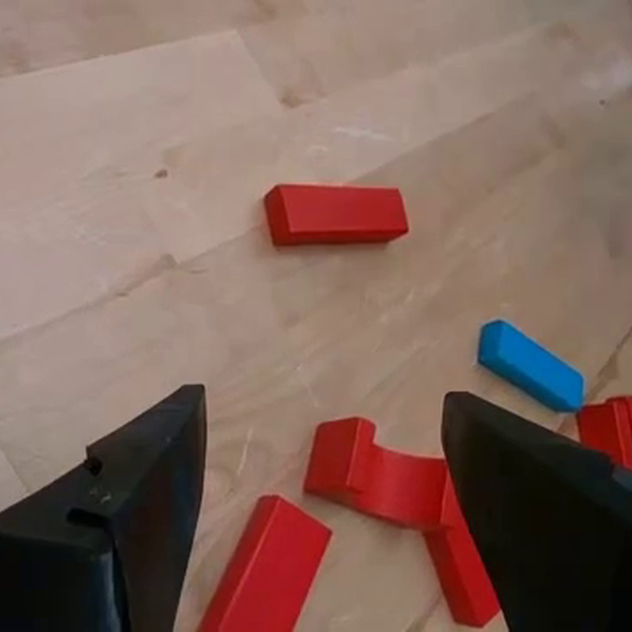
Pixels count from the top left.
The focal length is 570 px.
the blue block located at <511, 353> lateral side relative to the gripper: right
fingers to the red block located at <316, 213> forward along the gripper's pointing direction: 6.7 inches
depth to the blue block located at <511, 353>: 12.5 inches
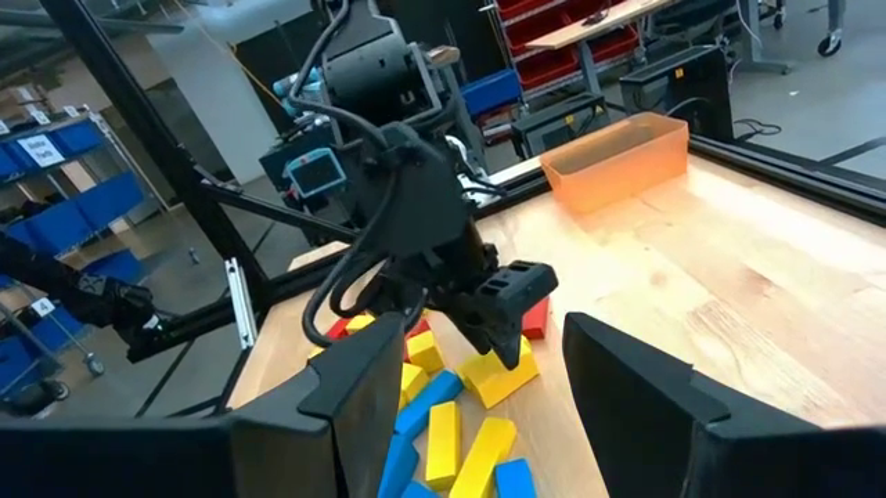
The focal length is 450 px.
the red block located at <540, 318> lateral side relative to the gripper: right
fingers to the yellow block located at <490, 448> forward along the gripper's pointing direction: 7.0 inches
depth to the red block located at <540, 318>: 18.0 inches
